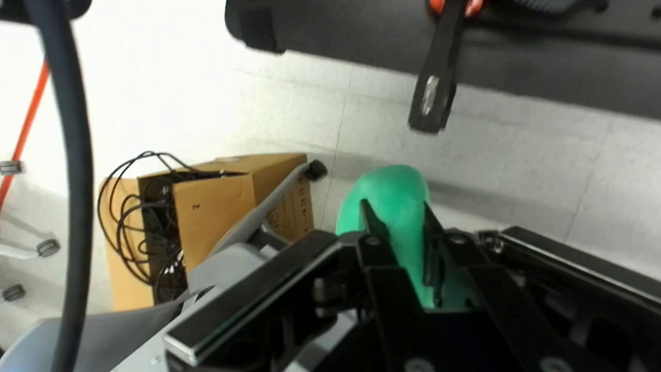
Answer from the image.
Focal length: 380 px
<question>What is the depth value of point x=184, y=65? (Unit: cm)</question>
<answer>Close to 119.4cm.</answer>
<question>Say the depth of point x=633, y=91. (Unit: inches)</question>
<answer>Roughly 7.9in.</answer>
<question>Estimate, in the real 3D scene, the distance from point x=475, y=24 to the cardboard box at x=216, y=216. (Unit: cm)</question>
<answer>Looks like 68.6cm.</answer>
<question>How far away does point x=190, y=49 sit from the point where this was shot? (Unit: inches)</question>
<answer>46.2in or so.</answer>
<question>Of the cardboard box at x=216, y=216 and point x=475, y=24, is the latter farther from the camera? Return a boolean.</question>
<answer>False</answer>
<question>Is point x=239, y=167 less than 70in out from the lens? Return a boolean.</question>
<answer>True</answer>
